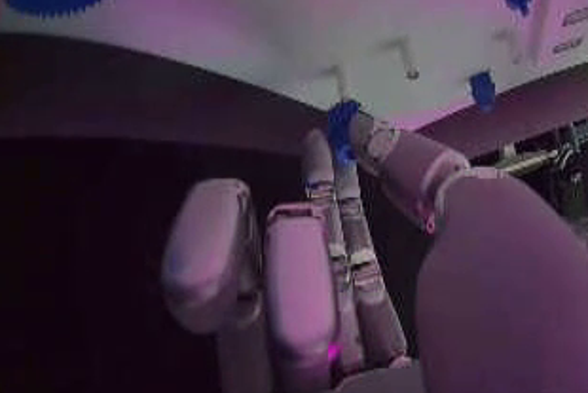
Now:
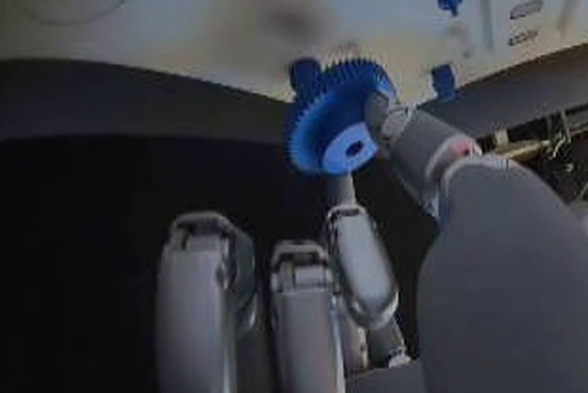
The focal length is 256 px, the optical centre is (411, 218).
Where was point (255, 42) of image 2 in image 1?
[293, 32]
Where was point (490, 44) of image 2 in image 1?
[536, 51]
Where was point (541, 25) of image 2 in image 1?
[586, 33]
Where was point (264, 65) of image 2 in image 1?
[301, 63]
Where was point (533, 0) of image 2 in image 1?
[587, 7]
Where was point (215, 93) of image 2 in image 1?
[238, 95]
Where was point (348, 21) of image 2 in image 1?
[402, 16]
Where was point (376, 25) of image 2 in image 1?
[430, 23]
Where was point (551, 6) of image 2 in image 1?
out of view
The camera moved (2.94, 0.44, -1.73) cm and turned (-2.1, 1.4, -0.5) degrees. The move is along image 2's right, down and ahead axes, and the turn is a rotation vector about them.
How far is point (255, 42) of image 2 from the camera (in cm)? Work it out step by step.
Match in image 1: (293, 32)
Lens distortion: too large to triangulate
Estimated depth ≈ 11.2 cm
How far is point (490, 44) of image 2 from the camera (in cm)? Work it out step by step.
Match in image 1: (536, 51)
Lens distortion: too large to triangulate
Estimated depth ≈ 19.2 cm
